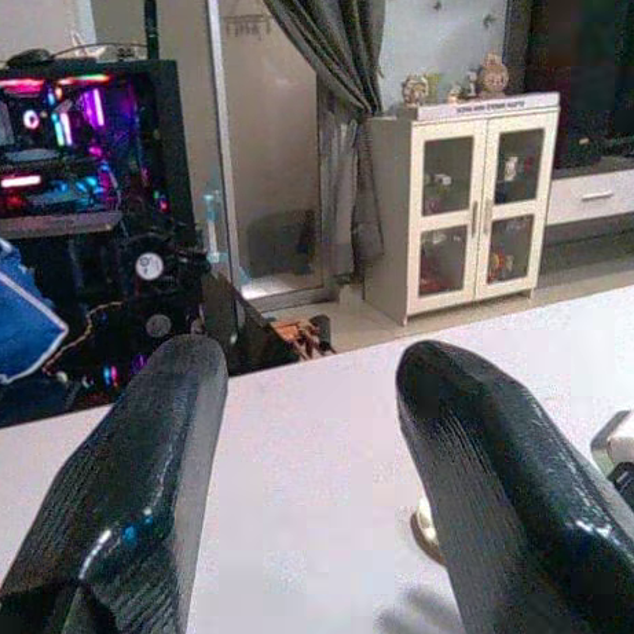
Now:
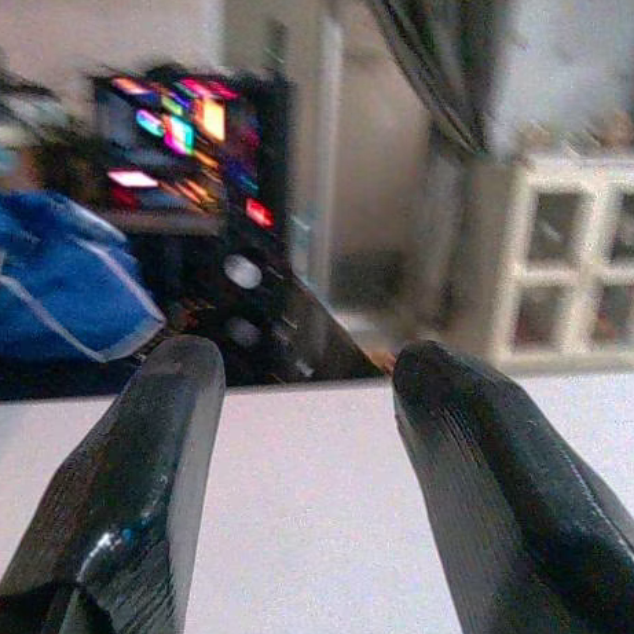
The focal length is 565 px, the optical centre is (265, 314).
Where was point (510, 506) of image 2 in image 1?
on the gripper
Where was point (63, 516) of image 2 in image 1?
on the gripper
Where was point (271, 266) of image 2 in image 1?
[174, 251]
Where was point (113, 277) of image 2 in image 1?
[10, 292]
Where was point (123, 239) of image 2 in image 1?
[11, 249]
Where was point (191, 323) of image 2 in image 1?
[100, 324]
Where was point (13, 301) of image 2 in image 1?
out of view
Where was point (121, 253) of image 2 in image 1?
[14, 265]
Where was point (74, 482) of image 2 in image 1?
on the gripper
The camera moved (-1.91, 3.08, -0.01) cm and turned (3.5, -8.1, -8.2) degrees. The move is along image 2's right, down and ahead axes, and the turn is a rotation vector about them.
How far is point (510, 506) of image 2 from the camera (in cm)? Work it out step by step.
In image 1: it moves with the camera, so can't triangulate
Depth ≈ 6.2 cm
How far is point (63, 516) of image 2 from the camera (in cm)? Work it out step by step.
In image 1: it moves with the camera, so can't triangulate
Depth ≈ 6.0 cm
